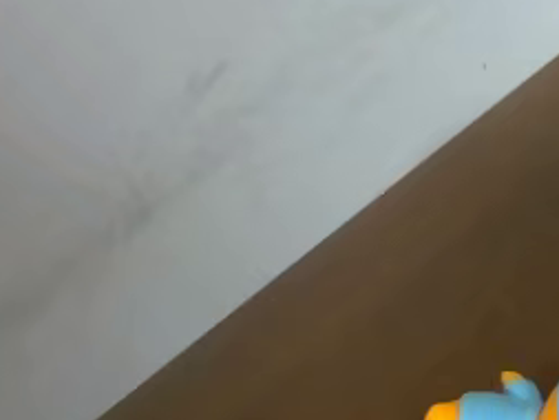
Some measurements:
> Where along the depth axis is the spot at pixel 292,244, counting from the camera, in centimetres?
About 65.0 cm from the camera.
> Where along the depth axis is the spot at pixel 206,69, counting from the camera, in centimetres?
About 59.5 cm from the camera.
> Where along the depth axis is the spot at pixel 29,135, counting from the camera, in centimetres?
About 61.2 cm from the camera.
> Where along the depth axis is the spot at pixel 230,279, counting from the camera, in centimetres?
About 66.1 cm from the camera.
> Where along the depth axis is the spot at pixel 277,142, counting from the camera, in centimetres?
About 61.6 cm from the camera.
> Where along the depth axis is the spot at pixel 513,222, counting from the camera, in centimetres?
About 45.3 cm from the camera.
